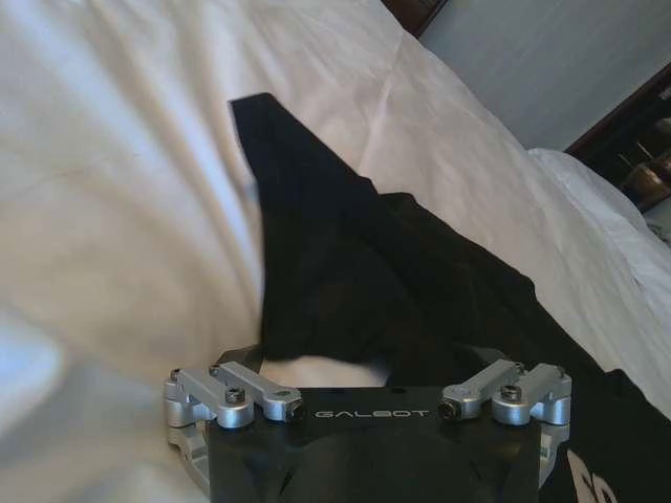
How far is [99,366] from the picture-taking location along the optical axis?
0.137m

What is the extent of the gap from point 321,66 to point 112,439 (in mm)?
439

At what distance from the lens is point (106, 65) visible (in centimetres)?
23.4

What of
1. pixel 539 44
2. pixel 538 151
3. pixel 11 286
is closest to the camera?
pixel 11 286

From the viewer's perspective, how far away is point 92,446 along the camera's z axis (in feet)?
0.405

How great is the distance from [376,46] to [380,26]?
214 millimetres

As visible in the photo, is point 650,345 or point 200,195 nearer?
point 200,195

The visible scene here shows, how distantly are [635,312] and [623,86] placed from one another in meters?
3.134

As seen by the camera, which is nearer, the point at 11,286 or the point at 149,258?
the point at 11,286

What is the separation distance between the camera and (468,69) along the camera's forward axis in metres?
3.116

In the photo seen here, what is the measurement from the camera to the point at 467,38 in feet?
9.839

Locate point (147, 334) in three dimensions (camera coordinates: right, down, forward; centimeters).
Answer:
(-7.2, 2.9, 15.6)

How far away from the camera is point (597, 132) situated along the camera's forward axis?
10.337 feet

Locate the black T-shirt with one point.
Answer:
(346, 261)

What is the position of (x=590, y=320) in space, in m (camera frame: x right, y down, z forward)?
(0.338, 0.083, 0.548)

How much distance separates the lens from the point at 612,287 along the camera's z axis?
72.9 centimetres

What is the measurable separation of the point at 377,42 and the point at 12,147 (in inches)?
28.56

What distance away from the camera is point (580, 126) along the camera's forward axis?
3.241m
